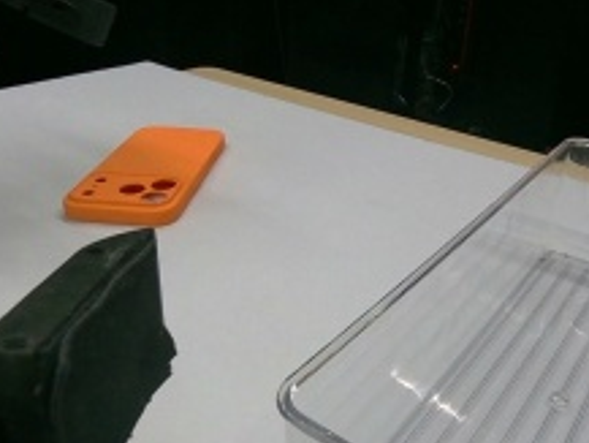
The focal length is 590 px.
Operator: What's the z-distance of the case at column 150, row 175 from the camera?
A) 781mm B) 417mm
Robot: B)
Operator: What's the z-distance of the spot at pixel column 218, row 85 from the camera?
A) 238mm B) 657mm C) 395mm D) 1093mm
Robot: B)
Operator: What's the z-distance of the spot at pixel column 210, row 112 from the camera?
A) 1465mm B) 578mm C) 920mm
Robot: B)
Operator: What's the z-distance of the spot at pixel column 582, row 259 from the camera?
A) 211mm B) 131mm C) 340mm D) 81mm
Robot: C)
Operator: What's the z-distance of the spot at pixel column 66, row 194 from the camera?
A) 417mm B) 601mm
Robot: A)
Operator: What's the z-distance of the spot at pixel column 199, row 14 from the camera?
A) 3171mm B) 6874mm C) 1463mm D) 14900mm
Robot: C)
